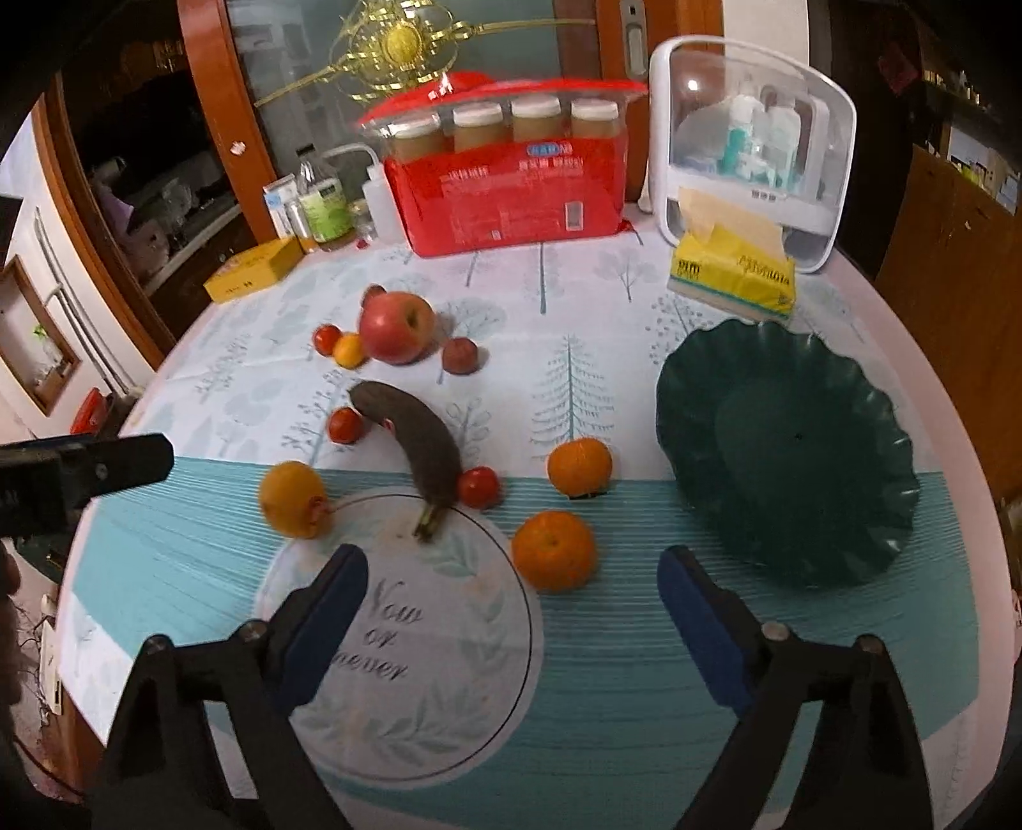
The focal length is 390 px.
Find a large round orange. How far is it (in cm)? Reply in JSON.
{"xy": [555, 550], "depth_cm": 19.8}
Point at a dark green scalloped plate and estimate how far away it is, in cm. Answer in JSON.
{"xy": [831, 524], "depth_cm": 19.9}
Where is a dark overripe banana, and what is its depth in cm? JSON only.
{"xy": [417, 449], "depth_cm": 25.7}
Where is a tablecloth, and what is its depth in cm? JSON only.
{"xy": [409, 639], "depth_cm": 20.7}
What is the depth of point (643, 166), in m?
0.487
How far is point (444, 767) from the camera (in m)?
0.158
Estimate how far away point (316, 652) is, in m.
0.074
